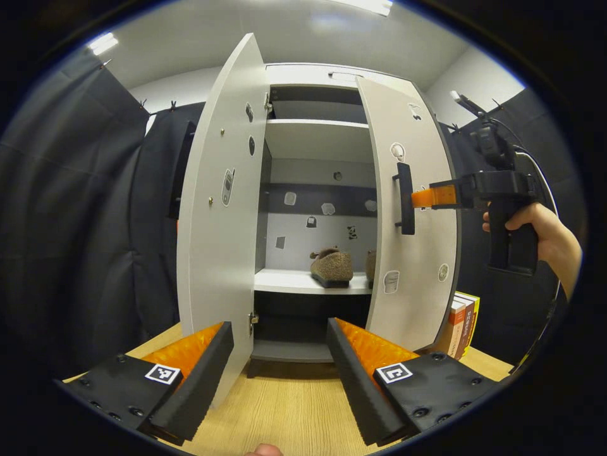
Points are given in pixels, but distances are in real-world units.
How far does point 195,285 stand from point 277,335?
0.512m

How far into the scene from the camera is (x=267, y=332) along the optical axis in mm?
580

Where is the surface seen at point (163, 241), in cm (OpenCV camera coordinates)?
(-69.7, 7.8, 83.7)

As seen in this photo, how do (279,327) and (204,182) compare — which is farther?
(279,327)

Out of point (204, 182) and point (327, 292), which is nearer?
point (204, 182)

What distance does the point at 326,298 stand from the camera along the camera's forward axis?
72.1 cm

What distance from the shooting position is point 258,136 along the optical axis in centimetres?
40.6

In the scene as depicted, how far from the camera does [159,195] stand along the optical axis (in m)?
0.815

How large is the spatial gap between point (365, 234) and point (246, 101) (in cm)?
59.6

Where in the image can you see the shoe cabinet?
[318, 76]

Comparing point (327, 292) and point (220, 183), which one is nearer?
point (220, 183)

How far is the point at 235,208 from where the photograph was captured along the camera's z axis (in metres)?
0.301

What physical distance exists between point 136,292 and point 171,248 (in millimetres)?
331

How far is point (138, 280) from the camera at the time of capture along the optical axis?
71.9 cm

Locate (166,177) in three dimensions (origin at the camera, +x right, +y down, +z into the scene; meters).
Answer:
(-0.690, -0.300, 0.833)

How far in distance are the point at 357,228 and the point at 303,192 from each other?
23.8 centimetres

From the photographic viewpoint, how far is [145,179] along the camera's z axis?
2.512ft

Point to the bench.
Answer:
(287, 406)

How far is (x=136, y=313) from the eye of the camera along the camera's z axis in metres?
0.664
